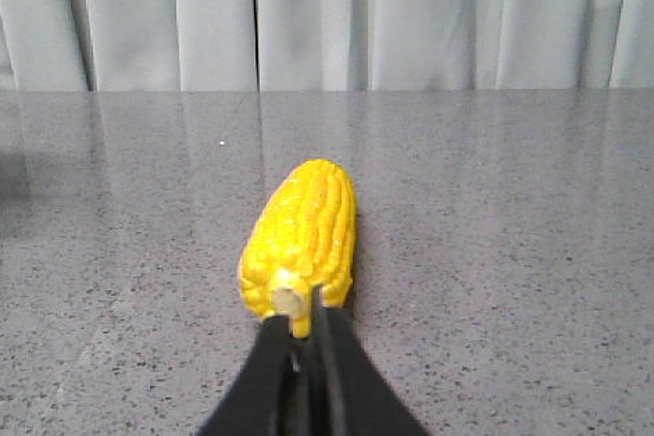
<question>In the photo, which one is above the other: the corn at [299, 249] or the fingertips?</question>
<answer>the corn at [299, 249]</answer>
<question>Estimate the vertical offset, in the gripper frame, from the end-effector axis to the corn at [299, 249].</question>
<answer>down by 6.1cm</answer>
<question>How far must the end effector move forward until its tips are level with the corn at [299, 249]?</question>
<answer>16.6cm</answer>
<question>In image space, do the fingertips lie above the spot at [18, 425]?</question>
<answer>yes</answer>
